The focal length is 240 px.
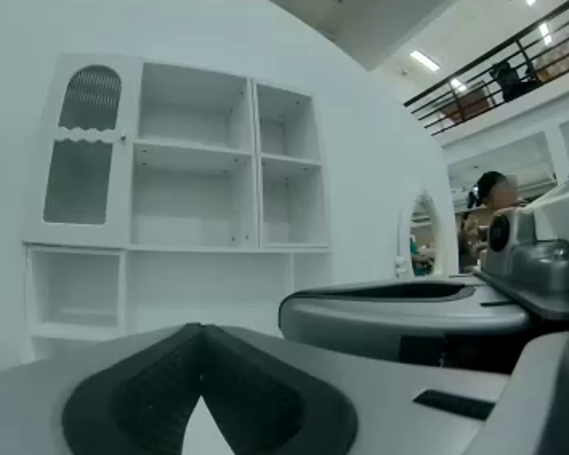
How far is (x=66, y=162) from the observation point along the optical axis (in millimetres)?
465

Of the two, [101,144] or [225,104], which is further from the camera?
[225,104]

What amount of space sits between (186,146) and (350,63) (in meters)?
1.527

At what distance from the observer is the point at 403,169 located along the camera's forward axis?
1.678 metres

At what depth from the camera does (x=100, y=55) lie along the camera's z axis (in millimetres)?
516

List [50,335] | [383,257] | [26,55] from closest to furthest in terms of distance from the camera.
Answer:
1. [50,335]
2. [26,55]
3. [383,257]

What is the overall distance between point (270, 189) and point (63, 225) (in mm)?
809

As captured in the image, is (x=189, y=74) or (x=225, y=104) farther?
(x=225, y=104)

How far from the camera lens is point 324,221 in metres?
0.930

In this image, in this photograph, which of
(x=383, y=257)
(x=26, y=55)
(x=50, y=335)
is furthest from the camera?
(x=383, y=257)

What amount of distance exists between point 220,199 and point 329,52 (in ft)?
4.429

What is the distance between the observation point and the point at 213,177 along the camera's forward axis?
3.091 feet

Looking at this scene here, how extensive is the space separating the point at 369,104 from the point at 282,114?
33.93 inches

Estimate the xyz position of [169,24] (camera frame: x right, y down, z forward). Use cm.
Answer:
(-50.2, -103.1, 87.8)

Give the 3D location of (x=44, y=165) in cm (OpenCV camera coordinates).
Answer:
(-63.4, -16.3, 42.5)

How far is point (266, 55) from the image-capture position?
1.174 m

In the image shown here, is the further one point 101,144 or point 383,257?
point 383,257

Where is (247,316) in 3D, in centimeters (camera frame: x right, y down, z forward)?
(-13.7, 36.8, 97.5)

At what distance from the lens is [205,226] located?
907mm

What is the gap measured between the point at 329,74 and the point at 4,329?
2.115 metres

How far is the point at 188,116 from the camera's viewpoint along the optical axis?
90.6cm

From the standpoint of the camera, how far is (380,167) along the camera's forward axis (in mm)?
1534

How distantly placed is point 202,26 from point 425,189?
1727mm
